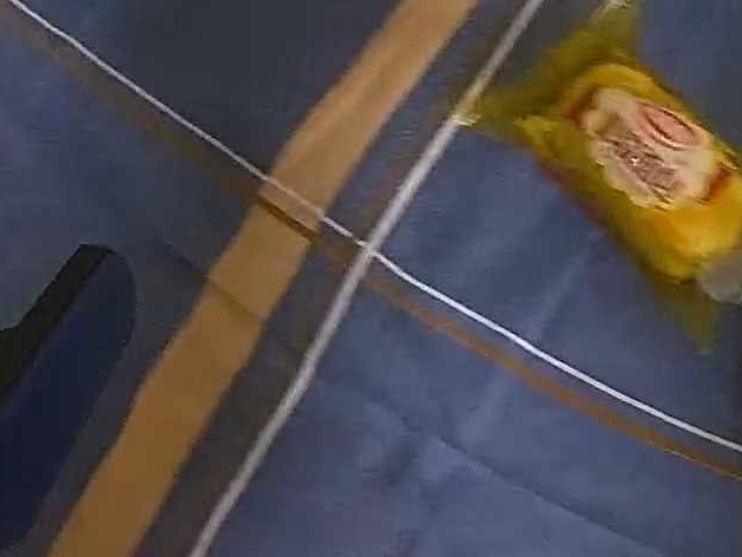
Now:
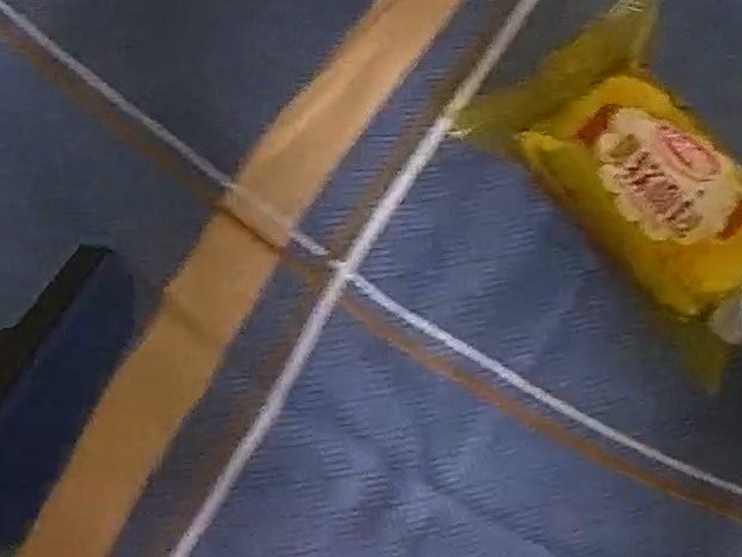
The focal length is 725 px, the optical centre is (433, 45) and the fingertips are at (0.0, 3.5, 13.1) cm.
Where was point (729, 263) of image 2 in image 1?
[713, 228]
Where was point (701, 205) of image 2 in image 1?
[682, 173]
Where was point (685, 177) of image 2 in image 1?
[666, 148]
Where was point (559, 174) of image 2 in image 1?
[560, 155]
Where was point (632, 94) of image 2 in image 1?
[616, 77]
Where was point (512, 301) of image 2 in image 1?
[521, 273]
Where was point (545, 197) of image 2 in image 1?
[550, 178]
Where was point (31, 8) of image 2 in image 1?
[79, 32]
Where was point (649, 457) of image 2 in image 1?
[653, 416]
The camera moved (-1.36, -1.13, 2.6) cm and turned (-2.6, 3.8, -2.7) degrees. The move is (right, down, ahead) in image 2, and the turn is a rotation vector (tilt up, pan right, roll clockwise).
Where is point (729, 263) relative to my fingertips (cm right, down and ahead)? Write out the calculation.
Same point in image 1: (713, 228)
Lens distortion: too large to triangulate
Depth ≈ 17.4 cm
Right of the camera ≈ 7.8 cm
Down from the camera ≈ 5.8 cm
Offset = (right, down, depth) − fingertips = (7.8, 5.8, 17.4) − (0.0, 3.5, 13.1) = (7.8, 2.3, 4.3) cm
If I closed now, would that point be between the fingertips? no
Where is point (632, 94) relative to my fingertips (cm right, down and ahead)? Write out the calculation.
Same point in image 1: (616, 77)
Lens distortion: small
Without the rotation = (616, 77) rotated by (2.6, -3.8, 2.7) degrees = (565, 51)
Shift in x = 565 − 632 = -67 px
Pixels from centre = 565 − 433 = 132 px
Depth = (focal length × move right − pixels from centre × move ahead) ÷ shift = (725 × (-1.36) − 132 × 2.6) ÷ (-67) = (-986 − 343.2) ÷ (-67) = -1329.2 ÷ (-67) = 19.8 cm
Right of the camera = (x − centre x) × depth ÷ focal length = (632 − 433) × 19.8 ÷ 725 = 5.4 cm
Down from the camera = (y − centre y) × depth ÷ focal length = (94 − 45) × 19.8 ÷ 725 = 1.3 cm
Offset = (right, down, depth) − fingertips = (5.4, 1.3, 19.8) − (0.0, 3.5, 13.1) = (5.4, -2.2, 6.7) cm
If I closed now, would that point be between the fingertips? no
